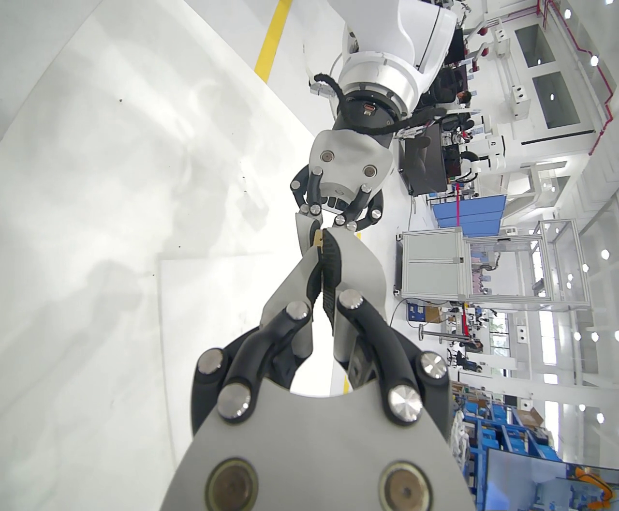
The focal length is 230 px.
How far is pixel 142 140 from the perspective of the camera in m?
0.261

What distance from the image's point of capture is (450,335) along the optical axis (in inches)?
163.25

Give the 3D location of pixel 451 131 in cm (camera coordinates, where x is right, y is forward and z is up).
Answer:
(226.8, 371.4, 185.9)

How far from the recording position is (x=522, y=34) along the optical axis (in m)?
5.143

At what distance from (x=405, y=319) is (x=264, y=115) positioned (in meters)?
3.700

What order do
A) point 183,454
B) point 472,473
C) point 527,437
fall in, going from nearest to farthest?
point 183,454, point 472,473, point 527,437

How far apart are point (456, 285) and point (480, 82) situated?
658.9cm

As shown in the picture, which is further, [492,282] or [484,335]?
[484,335]

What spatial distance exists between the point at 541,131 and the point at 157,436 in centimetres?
903.5

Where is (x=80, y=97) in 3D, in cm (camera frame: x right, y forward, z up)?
(-24.8, 21.1, 15.4)

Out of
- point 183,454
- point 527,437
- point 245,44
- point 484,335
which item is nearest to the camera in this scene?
point 183,454

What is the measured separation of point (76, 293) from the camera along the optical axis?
20.6cm

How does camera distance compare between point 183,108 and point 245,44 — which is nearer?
point 183,108

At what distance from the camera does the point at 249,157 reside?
390 millimetres

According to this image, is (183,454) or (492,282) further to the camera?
(492,282)

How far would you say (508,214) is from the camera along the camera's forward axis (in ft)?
25.451

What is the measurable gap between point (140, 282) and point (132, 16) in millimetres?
331

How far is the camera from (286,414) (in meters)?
0.062

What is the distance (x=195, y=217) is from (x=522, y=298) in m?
3.066

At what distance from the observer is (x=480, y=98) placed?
6.119m

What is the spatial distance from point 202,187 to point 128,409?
0.283m

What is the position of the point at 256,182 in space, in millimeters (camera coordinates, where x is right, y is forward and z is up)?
(-100, 400, 108)

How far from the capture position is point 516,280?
266.1 centimetres
